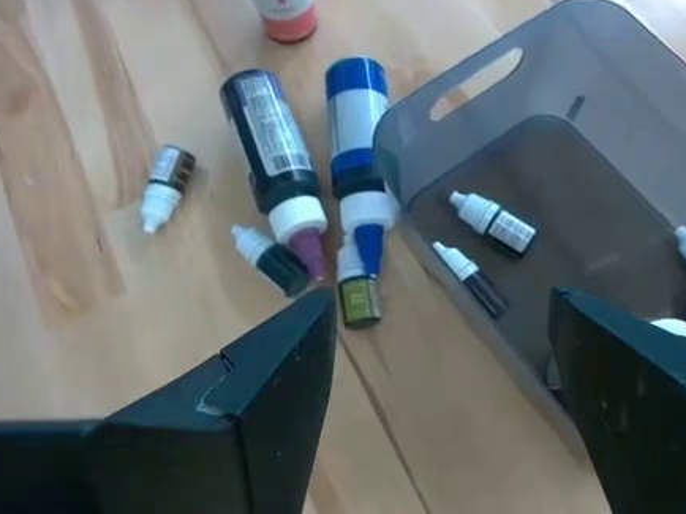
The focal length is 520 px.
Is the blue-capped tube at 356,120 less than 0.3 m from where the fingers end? Yes.
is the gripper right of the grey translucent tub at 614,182 No.
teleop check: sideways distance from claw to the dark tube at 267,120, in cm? Left by 8.3 cm.
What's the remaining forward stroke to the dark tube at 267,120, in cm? 17.6 cm.
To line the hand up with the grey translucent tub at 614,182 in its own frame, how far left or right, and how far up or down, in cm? Right by 10.7 cm and down by 2.2 cm.
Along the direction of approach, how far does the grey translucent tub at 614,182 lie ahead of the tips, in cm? 18.7 cm.
